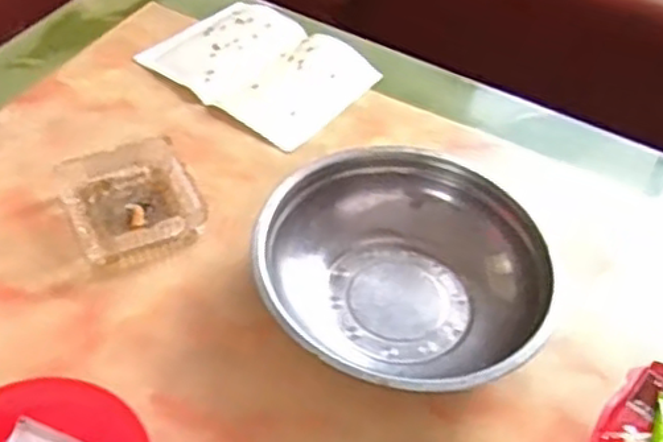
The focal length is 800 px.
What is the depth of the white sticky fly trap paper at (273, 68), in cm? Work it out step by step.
Edges: (135, 57), (381, 77)
Actual span ≈ 29.9 cm
Span in the image = √((381 − 135)² + (77 − 57)²) = 247 px
Distance = focal length × actual span ÷ span in the image = 800 × 29.9 ÷ 247 = 96.8 cm
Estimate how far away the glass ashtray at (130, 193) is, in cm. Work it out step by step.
Edges: (70, 223), (191, 178)
Actual span ≈ 12.6 cm
Span in the image = √((191 − 70)² + (223 − 178)²) = 129 px
Distance = focal length × actual span ÷ span in the image = 800 × 12.6 ÷ 129 = 78.1 cm
